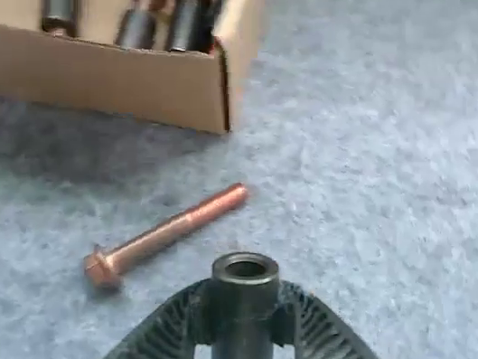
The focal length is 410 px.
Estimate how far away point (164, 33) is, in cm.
20.5
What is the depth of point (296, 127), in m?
0.197
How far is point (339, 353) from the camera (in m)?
0.093
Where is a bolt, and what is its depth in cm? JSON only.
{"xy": [164, 237], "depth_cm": 17.2}
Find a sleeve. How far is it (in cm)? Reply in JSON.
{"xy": [242, 344], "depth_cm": 11.2}
